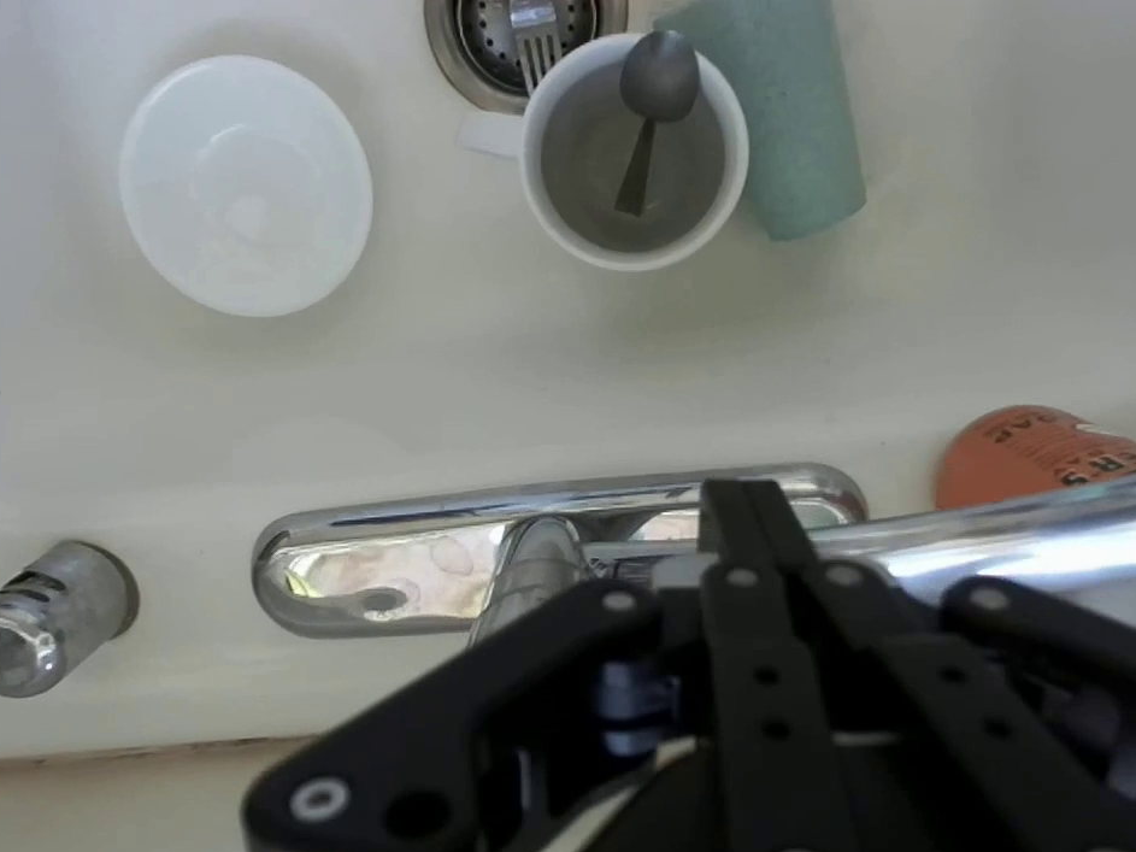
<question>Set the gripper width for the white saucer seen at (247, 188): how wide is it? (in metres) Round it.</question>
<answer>It's about 0.14 metres across.</answer>
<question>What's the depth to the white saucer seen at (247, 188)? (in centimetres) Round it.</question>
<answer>The camera is 50 centimetres from the white saucer seen at (247, 188).</answer>
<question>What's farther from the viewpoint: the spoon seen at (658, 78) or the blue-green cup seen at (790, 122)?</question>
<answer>The more distant is the blue-green cup.</answer>
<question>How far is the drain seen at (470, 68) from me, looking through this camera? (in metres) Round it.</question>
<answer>Around 0.51 metres.</answer>
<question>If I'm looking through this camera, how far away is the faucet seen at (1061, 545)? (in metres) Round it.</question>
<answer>Around 0.23 metres.</answer>
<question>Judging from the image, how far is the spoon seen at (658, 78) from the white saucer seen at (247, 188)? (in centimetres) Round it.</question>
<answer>I'd say 25 centimetres.</answer>
